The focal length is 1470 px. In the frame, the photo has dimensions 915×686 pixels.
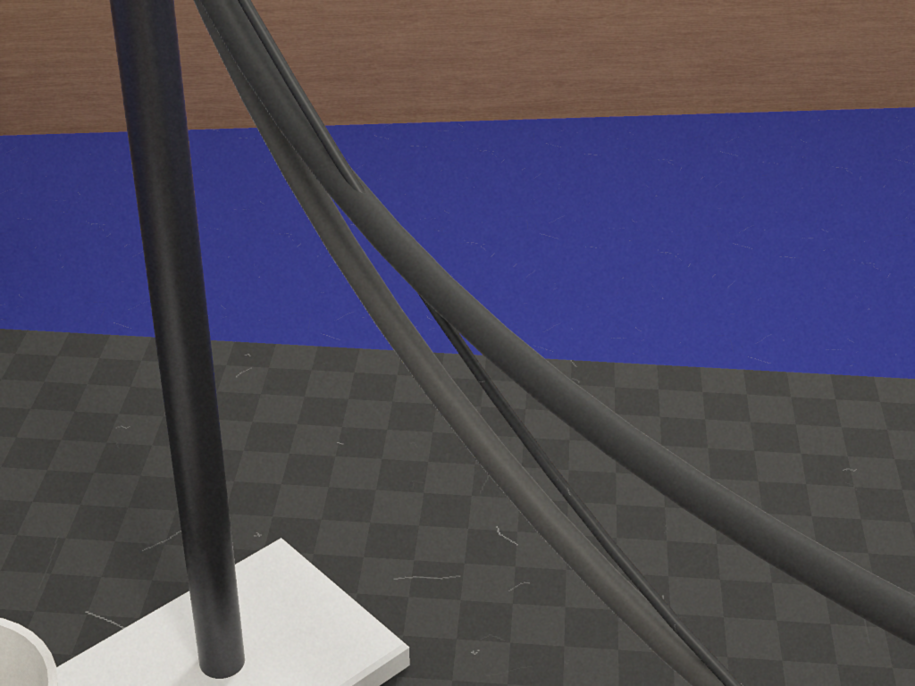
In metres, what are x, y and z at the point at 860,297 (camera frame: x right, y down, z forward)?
(0.694, -0.078, 2.525)

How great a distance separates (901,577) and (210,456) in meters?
0.329

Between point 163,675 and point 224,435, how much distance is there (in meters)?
0.173

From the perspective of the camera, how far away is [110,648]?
610 mm

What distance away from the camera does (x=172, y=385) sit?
1.673ft

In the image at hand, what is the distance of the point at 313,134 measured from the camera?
0.394 m

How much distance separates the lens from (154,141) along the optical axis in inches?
17.85

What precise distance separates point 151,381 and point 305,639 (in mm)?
221

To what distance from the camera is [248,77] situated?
1.311ft

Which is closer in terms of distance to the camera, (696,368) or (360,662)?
(360,662)

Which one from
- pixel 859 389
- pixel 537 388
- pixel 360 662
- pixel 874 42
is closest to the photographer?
pixel 537 388

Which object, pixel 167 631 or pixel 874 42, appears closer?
pixel 167 631

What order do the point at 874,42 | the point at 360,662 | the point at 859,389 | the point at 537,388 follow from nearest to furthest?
the point at 537,388, the point at 360,662, the point at 859,389, the point at 874,42

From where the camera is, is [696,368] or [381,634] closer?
[381,634]

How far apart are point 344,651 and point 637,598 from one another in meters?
0.266

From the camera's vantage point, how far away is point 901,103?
3.107 metres

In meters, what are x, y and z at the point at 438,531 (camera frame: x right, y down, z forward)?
(-0.009, 0.089, 0.691)

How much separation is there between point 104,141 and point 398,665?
2.496 m

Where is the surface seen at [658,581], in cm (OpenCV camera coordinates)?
(9.1, 10.8, 66.5)

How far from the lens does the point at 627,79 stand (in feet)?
9.901

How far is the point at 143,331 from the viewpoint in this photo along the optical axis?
7.943 ft

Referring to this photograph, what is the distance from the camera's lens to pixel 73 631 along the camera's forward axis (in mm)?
637

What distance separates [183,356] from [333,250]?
0.119 metres
